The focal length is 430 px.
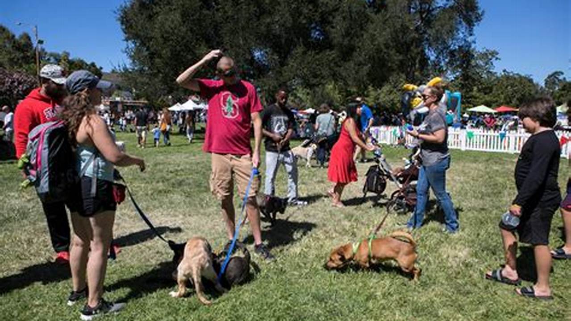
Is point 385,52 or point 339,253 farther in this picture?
point 385,52

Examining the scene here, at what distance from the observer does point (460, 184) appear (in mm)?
9344

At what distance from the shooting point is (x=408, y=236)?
160 inches

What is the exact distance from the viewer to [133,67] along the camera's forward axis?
30.2m

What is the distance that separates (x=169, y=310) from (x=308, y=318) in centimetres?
111

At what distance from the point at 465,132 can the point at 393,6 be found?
14993mm

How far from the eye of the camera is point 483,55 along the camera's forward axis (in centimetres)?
4347

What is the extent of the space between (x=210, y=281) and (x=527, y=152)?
117 inches

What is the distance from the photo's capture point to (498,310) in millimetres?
3516

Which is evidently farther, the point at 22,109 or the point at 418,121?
the point at 418,121

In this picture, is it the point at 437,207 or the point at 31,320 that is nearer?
the point at 31,320

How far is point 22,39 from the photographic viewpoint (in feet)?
216

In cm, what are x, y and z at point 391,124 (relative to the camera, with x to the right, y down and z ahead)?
(824, -283, 3356)

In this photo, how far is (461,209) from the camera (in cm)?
697

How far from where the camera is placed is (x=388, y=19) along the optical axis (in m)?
27.4

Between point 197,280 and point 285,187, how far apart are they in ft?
18.1

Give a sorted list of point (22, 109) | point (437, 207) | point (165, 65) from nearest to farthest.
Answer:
point (22, 109) < point (437, 207) < point (165, 65)

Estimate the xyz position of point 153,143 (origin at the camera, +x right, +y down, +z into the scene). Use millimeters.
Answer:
(-6374, -807, 20797)

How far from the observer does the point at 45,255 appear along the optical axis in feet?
15.9

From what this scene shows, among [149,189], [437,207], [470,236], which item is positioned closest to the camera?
[470,236]

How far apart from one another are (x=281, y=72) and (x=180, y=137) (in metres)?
7.50

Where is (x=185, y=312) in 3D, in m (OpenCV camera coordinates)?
(-0.79, 1.20, 3.40)

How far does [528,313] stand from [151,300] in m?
3.10
